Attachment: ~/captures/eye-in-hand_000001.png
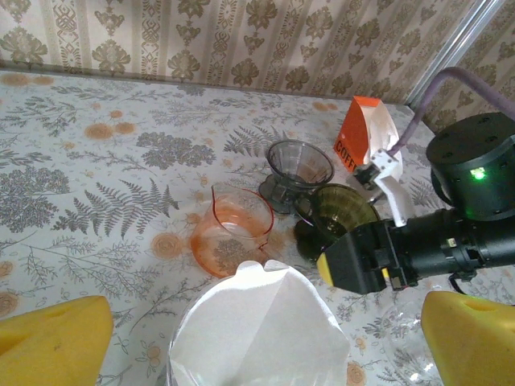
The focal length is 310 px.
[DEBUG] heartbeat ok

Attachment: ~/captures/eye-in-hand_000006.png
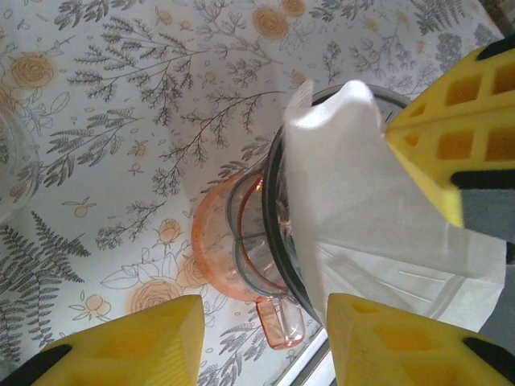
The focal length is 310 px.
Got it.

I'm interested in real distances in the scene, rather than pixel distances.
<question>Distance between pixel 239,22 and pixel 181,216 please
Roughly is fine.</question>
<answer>20 cm</answer>
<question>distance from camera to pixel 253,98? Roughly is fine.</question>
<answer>30 cm</answer>
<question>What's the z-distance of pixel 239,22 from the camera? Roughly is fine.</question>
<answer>31 cm</answer>
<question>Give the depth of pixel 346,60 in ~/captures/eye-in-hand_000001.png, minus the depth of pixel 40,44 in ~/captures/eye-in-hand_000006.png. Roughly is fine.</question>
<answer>55 cm</answer>
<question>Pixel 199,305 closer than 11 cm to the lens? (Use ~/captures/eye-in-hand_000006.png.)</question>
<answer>yes</answer>
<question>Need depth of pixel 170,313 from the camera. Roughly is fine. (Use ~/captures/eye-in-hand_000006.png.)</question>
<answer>8 cm</answer>
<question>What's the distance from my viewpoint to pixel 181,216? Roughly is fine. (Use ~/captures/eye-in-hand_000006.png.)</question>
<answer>26 cm</answer>
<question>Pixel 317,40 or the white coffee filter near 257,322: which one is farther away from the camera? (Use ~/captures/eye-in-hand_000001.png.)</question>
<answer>pixel 317,40</answer>
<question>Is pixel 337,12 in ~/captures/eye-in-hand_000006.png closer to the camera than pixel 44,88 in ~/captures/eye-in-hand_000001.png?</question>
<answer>yes</answer>
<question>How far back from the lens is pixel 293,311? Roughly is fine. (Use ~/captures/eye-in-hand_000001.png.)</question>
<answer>21 cm</answer>
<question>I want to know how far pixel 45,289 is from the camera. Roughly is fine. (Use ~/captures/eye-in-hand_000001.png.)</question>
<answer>33 cm</answer>
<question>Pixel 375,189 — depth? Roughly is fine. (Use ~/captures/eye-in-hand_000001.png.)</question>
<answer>31 cm</answer>
